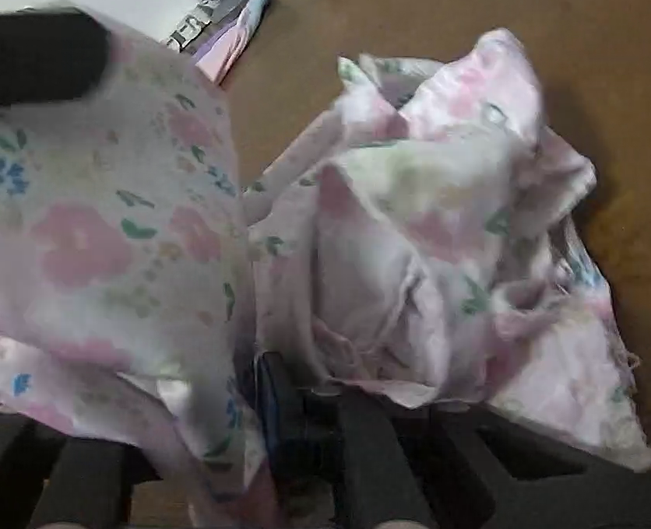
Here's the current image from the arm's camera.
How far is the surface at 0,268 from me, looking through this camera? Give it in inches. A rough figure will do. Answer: 3
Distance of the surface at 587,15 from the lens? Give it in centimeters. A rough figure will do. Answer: 20
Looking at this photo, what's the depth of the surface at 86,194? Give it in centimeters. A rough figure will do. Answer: 9
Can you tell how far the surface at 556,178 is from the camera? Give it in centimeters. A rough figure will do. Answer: 14
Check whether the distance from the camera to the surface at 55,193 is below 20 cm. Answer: Yes.
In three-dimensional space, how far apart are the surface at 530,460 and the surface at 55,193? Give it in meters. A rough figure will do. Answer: 0.09
